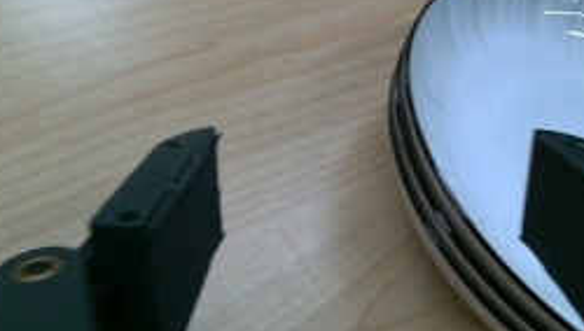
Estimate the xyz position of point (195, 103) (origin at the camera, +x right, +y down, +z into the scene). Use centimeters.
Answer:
(-3.7, -2.4, 19.8)

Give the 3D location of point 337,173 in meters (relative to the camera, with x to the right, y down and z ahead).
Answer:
(0.018, 0.003, 0.191)

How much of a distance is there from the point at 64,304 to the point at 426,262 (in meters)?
0.137

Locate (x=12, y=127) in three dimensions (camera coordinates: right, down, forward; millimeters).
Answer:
(-94, -13, 178)

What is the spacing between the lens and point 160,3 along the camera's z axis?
8.89 inches

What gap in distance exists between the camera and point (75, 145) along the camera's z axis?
0.179m

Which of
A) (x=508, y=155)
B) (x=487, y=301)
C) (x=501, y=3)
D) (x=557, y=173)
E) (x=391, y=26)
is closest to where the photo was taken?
(x=557, y=173)

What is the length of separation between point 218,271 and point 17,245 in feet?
0.193

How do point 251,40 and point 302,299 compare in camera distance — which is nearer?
point 302,299

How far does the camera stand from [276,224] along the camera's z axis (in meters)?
0.175

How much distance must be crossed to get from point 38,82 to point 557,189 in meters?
0.177

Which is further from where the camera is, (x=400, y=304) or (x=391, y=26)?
(x=391, y=26)

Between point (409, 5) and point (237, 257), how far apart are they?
6.64 inches

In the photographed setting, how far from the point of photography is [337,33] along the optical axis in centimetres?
23.7

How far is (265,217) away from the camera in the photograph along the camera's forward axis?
176mm

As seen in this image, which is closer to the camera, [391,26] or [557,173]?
[557,173]

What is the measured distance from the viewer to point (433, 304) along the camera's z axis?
6.63 inches

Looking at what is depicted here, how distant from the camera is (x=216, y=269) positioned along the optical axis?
0.163m

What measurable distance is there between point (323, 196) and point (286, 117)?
0.124ft

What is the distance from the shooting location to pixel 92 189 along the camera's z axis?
171 millimetres

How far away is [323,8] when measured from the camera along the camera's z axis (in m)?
0.245

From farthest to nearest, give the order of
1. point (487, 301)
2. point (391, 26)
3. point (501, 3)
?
point (391, 26)
point (501, 3)
point (487, 301)

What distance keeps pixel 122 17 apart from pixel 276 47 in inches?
2.60
